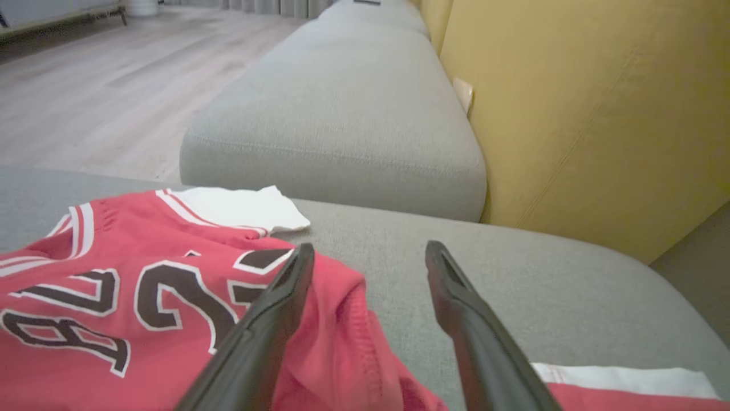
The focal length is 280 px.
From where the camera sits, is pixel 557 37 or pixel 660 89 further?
pixel 557 37

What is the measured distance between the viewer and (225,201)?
11.83 inches

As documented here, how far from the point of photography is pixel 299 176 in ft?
1.552

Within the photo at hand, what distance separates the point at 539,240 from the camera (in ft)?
1.099

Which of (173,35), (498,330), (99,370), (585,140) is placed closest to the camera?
(498,330)

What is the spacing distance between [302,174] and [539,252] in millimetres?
360

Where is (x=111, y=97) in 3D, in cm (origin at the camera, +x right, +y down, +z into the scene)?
(-115.8, -59.9, 123.5)

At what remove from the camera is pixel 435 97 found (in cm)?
63.9

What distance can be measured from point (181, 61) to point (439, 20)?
1.495 metres

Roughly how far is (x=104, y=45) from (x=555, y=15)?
2554 mm

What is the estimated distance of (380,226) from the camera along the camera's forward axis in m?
0.304

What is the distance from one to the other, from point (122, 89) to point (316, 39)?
1.129m

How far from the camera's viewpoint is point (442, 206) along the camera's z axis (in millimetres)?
499

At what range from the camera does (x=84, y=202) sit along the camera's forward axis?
0.276 metres

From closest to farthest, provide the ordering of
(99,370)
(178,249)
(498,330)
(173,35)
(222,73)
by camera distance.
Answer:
(498,330) < (99,370) < (178,249) < (222,73) < (173,35)

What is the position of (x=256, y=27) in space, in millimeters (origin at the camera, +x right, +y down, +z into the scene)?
(-957, -1776, 2435)

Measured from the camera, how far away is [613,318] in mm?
252

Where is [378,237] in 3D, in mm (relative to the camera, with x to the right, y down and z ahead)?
(14, 9, 288)

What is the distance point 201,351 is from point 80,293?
0.238 ft

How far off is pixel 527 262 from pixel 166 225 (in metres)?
0.355

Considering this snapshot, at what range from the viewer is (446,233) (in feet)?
1.031

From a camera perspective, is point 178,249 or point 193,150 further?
point 193,150

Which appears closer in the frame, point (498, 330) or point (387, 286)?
point (498, 330)
